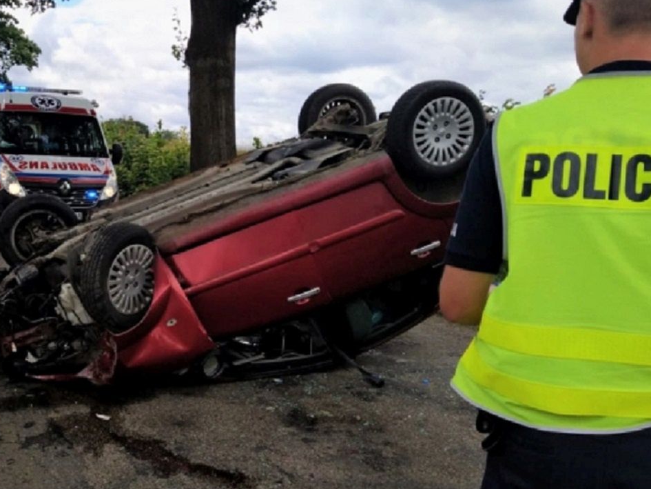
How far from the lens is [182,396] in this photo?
5023mm

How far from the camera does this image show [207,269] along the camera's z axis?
16.0ft

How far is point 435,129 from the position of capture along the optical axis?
5.05 m

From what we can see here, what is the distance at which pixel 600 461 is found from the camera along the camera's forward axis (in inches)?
57.9

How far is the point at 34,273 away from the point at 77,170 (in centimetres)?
652

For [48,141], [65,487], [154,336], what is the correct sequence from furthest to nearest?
[48,141] → [154,336] → [65,487]

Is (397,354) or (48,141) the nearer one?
(397,354)

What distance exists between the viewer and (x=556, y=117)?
1534mm

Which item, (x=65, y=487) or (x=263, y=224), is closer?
(x=65, y=487)

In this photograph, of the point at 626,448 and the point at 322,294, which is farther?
the point at 322,294

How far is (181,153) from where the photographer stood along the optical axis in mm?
16290

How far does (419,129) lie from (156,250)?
1739 mm

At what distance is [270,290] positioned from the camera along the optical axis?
499 centimetres

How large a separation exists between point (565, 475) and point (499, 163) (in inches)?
22.8

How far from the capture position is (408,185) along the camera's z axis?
5.16 m

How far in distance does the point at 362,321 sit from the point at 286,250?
86 centimetres

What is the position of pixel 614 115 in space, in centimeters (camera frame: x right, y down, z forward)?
(52, -23, 150)

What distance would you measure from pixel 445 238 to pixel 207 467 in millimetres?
2225

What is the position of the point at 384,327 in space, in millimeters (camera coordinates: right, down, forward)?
(410, 585, 5774)

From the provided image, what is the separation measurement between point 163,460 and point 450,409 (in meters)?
1.80

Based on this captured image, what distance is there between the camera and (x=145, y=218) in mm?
5187

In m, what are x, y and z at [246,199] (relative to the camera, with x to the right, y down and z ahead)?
(-0.48, -0.28, 5.04)

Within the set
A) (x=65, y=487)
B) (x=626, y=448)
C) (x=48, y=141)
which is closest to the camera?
(x=626, y=448)
